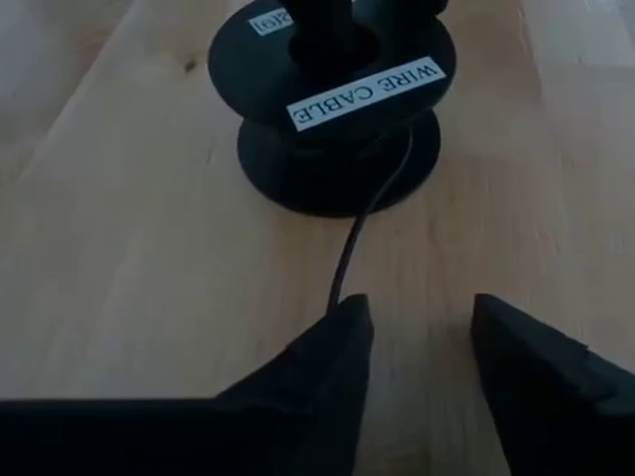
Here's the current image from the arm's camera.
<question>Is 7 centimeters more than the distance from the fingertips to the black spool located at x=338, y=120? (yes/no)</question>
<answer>Yes.</answer>
